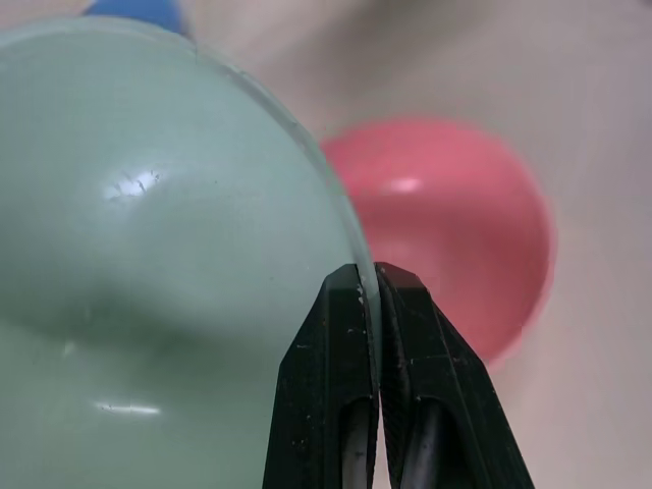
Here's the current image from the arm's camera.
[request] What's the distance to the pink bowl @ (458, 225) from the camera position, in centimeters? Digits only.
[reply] 20.9
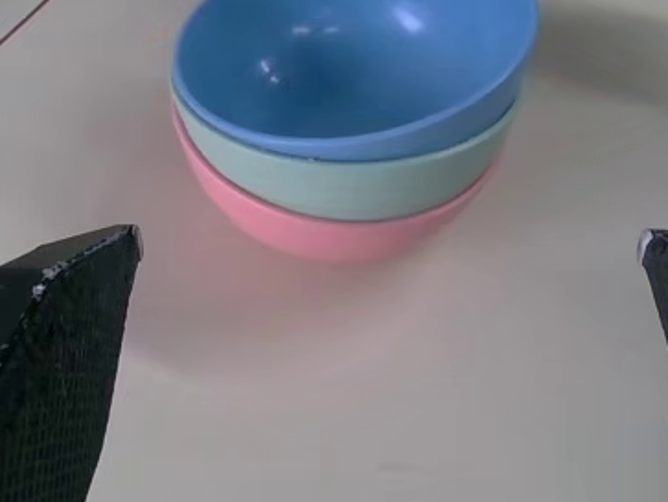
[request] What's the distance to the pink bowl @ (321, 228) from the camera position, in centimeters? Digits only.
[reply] 23.5
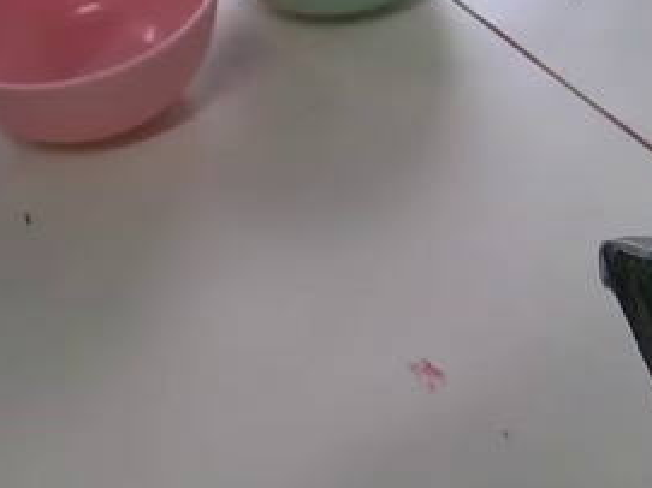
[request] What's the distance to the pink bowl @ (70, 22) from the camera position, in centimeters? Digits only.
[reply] 45.3
